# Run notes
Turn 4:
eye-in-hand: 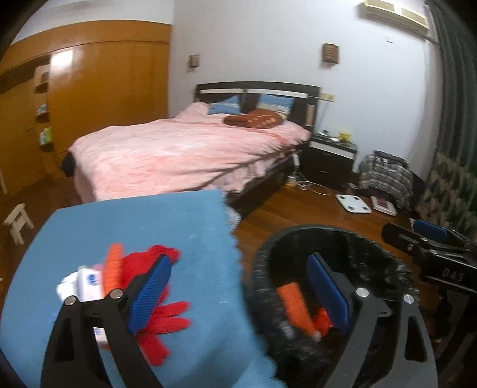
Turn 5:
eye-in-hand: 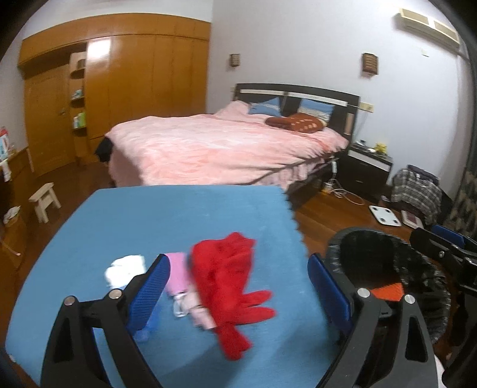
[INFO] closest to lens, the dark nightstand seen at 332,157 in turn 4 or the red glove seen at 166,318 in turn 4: the red glove
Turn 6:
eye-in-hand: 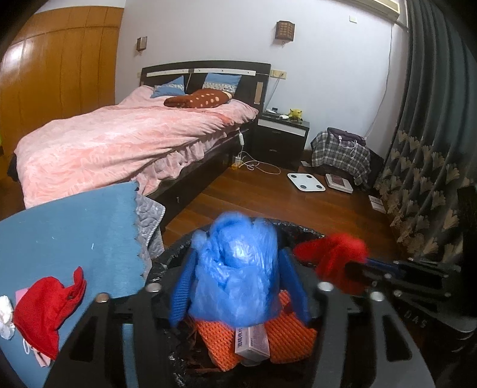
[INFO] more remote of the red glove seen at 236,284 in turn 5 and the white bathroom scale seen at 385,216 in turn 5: the white bathroom scale
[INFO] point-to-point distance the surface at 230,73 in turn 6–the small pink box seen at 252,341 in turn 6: 2.21 m
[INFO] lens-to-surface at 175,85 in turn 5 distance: 2.76 m
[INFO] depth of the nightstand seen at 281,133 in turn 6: 1.62 m
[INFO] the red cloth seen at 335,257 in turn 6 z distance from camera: 0.16 m
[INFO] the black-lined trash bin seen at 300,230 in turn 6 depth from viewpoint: 0.33 m
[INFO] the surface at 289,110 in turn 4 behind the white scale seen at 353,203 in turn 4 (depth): 0.38 m
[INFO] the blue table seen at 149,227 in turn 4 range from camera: 0.38 m
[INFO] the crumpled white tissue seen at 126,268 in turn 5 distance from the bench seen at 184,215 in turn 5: 0.20 m
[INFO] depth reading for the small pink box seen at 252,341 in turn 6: 0.22 m
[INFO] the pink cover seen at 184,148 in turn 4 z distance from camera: 0.86 m
